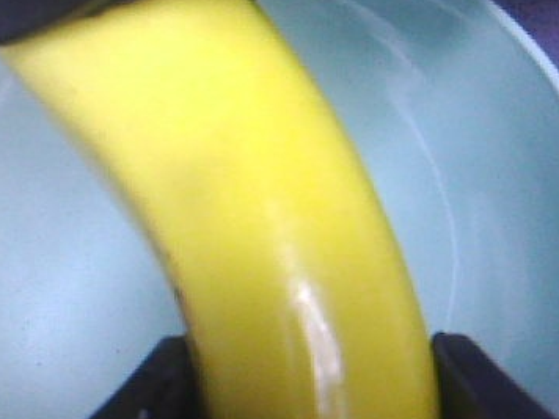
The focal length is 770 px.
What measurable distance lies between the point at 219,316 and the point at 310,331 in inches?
0.46

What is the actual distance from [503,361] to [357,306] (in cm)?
12.3

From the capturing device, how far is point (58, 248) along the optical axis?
0.243 m

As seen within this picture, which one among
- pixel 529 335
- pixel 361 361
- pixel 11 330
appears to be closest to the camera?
pixel 361 361

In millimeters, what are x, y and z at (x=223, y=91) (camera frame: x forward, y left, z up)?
(97, 7, 15)

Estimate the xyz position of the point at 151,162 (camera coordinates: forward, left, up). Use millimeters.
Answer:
(98, 16, 6)

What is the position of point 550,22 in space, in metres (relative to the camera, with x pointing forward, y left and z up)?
(0.363, -0.128, 0.088)

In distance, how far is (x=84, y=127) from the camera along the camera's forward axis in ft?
0.332

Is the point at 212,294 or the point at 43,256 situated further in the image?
the point at 43,256

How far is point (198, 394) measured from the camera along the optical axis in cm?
10.1

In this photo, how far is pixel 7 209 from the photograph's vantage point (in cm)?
23.4

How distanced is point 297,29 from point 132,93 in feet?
0.515

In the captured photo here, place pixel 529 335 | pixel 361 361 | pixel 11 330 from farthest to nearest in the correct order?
pixel 11 330 > pixel 529 335 > pixel 361 361

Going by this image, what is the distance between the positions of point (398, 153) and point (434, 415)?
158mm

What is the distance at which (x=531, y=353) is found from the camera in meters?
0.192

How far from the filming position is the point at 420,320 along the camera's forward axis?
9.9cm

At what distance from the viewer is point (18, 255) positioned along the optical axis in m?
0.234

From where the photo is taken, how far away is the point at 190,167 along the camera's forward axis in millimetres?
96

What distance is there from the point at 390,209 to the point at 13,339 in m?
0.121

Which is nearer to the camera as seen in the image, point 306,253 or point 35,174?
point 306,253

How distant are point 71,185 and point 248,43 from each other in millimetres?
161

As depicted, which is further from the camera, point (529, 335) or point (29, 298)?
point (29, 298)

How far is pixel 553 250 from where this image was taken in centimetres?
19.9
